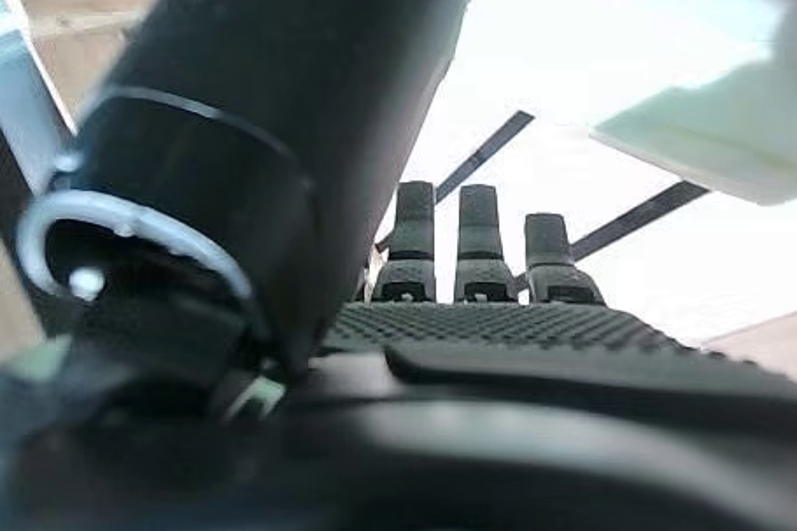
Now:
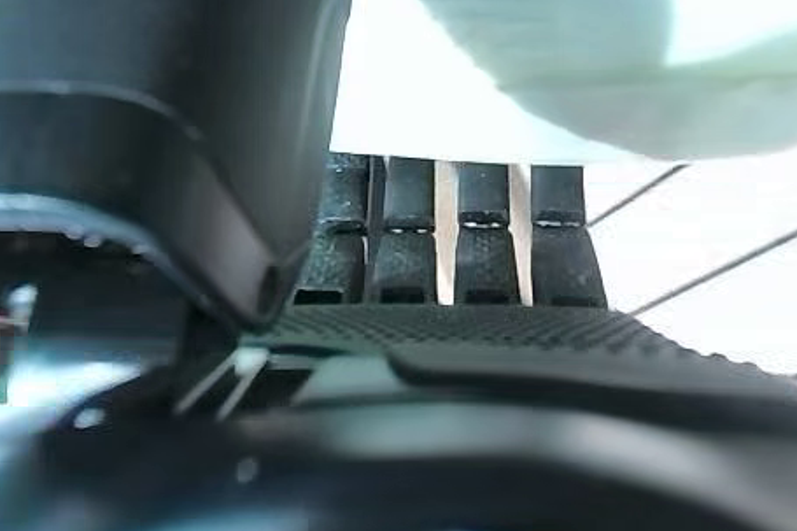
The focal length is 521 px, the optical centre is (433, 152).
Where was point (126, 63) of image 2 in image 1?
moved
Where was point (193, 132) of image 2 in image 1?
on the gripper
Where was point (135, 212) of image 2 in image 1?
on the gripper
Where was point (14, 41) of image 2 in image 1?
moved
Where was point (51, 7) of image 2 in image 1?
moved
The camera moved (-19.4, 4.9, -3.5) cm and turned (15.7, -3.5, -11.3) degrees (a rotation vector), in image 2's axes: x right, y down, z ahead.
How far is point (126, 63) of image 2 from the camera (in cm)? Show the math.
Same point in image 1: it moved, so can't triangulate
Depth ≈ 5.0 cm
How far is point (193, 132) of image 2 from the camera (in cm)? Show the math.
Same point in image 1: it moves with the camera, so can't triangulate
Depth ≈ 5.0 cm
